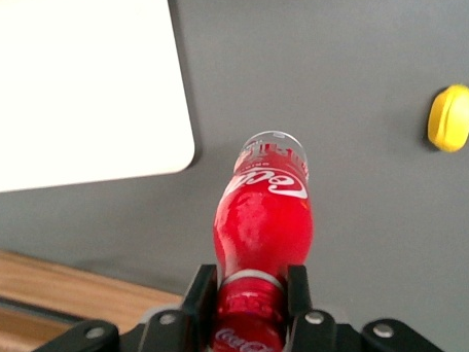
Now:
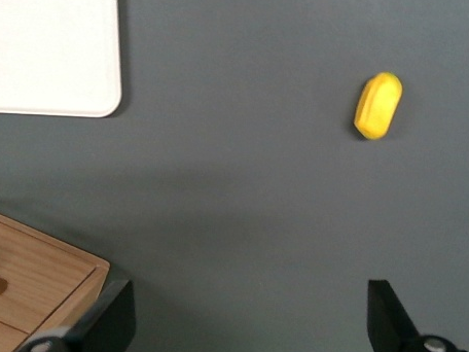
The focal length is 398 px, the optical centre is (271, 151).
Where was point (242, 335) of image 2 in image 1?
hidden
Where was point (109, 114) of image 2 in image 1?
[187, 166]
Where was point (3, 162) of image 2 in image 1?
[89, 225]
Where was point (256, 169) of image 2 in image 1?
[335, 195]
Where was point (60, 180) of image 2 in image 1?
[145, 234]
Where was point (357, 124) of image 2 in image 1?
[434, 138]
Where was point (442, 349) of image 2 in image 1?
on the gripper
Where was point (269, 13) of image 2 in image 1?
[330, 43]
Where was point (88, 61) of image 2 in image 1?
[157, 118]
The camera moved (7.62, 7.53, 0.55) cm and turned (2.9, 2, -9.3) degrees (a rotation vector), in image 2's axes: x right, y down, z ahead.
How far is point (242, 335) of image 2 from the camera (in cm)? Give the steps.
Same point in image 1: hidden, so can't triangulate
Depth by eye ≈ 60.2 cm
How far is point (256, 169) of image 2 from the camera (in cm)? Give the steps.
Same point in image 1: (335, 195)
Lens distortion: small
Without the rotation = (335, 195) rotated by (-2.9, -2, 9.3) degrees = (312, 224)
Disparity in x = 312 − 256 = 56 px
Pixels from centre = 312 − 271 = 41 px
Depth = (focal length × move right − pixels from centre × move ahead) / disparity = (398 × 7.62 − 41 × 0.55) / 56 = (3032.76 − 22.55) / 56 = 3010.21 / 56 = 53.8 cm
